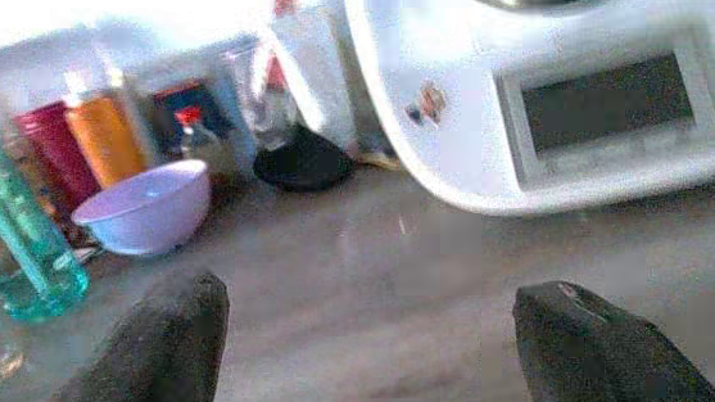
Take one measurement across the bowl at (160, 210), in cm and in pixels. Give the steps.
Physical size ~ 11.0 cm
Endpoints: (96, 236), (210, 190)
Apparent size = sqrt((210 - 96)**2 + (236 - 190)**2) = 123 px
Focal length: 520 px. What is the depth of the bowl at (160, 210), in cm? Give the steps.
Depth = focal length * physical size / apparent size = 520 * 11.0 / 123 = 46.5 cm
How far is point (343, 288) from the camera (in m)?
0.333
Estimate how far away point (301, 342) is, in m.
0.294
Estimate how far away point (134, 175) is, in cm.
55.6
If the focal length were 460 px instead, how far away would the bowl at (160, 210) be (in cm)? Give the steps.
Depth = focal length * physical size / apparent size = 460 * 11.0 / 123 = 41.1 cm
